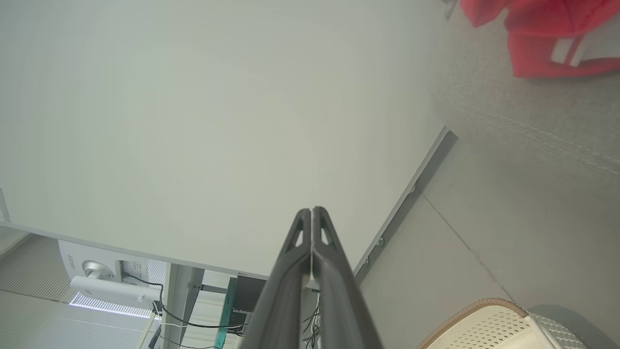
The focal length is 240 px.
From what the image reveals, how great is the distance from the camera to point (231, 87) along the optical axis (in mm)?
563

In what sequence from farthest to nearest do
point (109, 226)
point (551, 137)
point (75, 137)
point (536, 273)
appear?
point (109, 226), point (75, 137), point (536, 273), point (551, 137)

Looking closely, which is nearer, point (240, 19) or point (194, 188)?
point (240, 19)

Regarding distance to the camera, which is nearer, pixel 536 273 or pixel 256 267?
pixel 536 273

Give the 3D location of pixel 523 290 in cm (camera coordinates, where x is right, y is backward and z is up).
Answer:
(39.2, -42.1, -21.1)

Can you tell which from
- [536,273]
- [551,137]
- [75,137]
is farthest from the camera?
[75,137]

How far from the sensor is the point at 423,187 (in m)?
0.765

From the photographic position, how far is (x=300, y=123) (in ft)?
2.029

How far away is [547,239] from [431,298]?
1.006ft

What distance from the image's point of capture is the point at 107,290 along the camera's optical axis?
960mm

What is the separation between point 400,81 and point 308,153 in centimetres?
29.8

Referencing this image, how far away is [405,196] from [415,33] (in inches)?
17.92

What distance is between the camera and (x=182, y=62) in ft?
1.732

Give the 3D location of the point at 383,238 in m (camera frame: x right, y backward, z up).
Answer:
(0.278, -0.883, -0.235)

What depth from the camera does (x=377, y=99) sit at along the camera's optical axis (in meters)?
0.611

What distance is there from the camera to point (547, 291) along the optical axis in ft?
1.264

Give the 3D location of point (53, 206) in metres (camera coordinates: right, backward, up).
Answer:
(-0.714, -0.643, -0.088)

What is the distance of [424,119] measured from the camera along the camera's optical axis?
2.132 feet

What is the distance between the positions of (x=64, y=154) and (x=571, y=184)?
909 millimetres

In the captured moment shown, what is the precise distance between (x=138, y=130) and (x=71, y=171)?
0.226 metres

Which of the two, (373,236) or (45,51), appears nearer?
(45,51)

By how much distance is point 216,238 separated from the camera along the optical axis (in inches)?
29.78

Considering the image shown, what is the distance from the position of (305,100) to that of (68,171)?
0.643m
